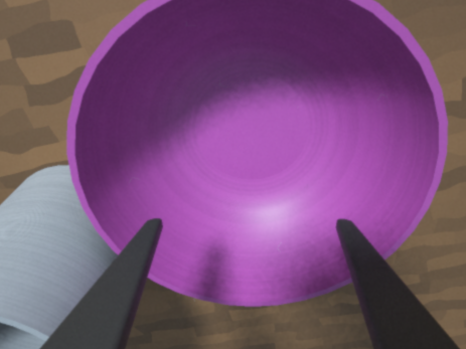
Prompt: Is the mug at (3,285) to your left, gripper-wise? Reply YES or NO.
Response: YES

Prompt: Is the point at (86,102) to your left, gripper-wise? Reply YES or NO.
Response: YES

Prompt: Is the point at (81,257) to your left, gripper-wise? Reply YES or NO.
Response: YES

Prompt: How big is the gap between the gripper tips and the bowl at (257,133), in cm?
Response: 7

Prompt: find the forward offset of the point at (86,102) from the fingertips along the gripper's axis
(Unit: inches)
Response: 1

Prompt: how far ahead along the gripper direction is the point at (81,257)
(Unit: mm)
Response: 13

